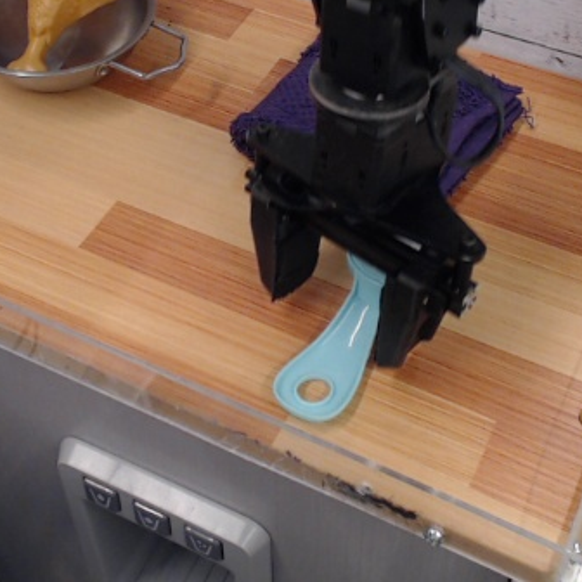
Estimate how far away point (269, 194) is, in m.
0.392
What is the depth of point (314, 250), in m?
0.425
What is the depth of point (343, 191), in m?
0.364
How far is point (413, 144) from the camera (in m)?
0.360
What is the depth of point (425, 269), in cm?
36.0
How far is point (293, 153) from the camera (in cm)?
38.7
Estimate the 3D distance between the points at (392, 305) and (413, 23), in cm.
10.3
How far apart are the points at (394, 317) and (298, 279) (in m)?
0.064
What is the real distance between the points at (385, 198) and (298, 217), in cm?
4.8
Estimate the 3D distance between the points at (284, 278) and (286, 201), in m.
0.039
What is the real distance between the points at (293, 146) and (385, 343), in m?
0.080
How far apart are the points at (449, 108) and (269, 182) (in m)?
0.074
